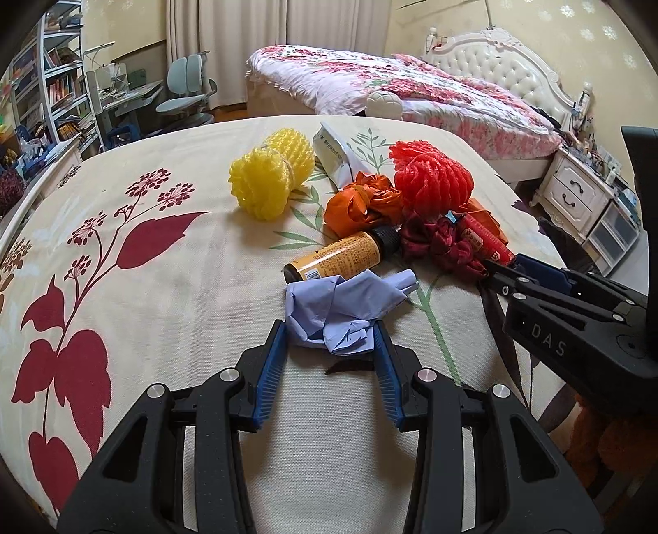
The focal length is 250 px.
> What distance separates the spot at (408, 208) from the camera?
Close to 15.2 cm.
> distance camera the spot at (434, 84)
Depth: 80.6 cm.
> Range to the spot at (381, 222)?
Around 15.3 cm.
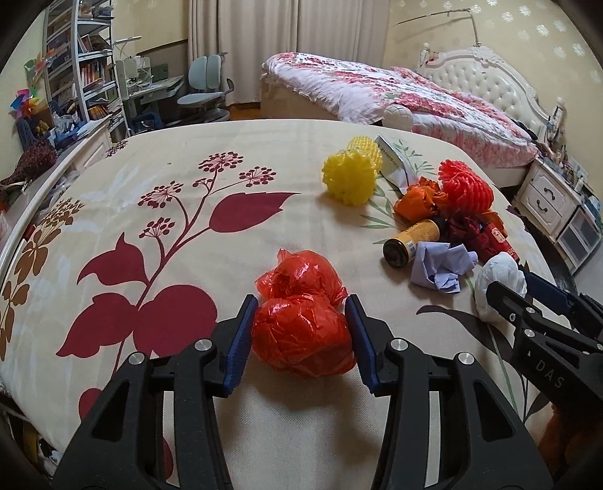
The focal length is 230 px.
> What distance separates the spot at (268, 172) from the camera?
Close to 24.7 cm.
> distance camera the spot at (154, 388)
Depth: 5.9 cm.
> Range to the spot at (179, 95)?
Around 191.4 cm.
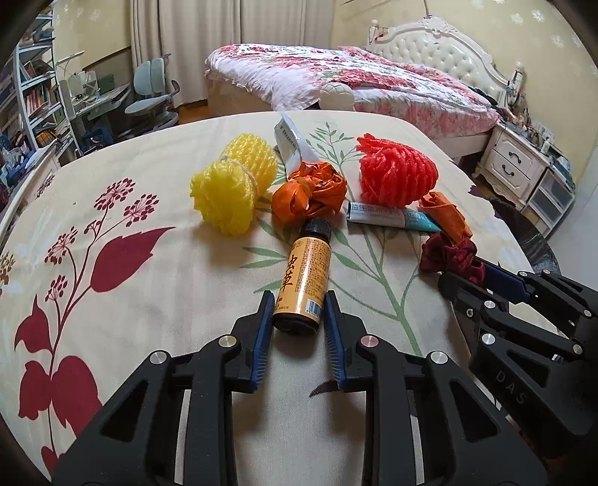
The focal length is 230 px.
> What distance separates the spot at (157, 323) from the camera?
Close to 11.2 cm.
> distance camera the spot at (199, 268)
Depth: 13.8 cm.
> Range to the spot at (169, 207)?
Around 17.5 cm.
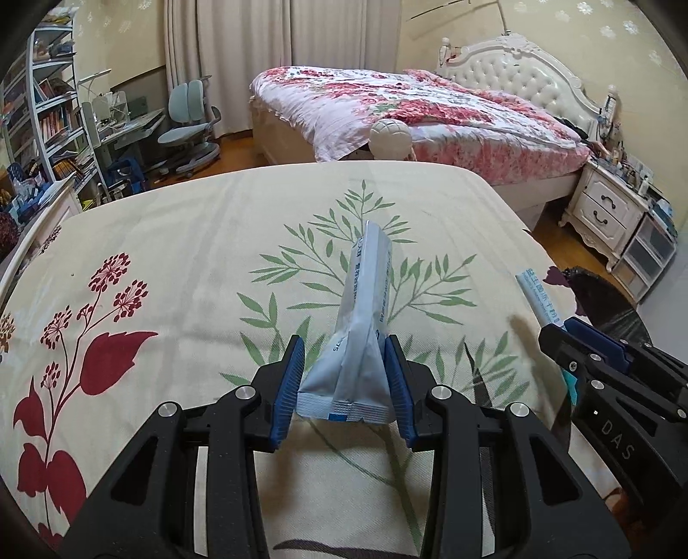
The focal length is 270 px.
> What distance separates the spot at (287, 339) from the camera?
Close to 14.8 cm.
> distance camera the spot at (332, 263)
Depth: 19.1 cm.
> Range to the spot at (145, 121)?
Around 129.8 cm.
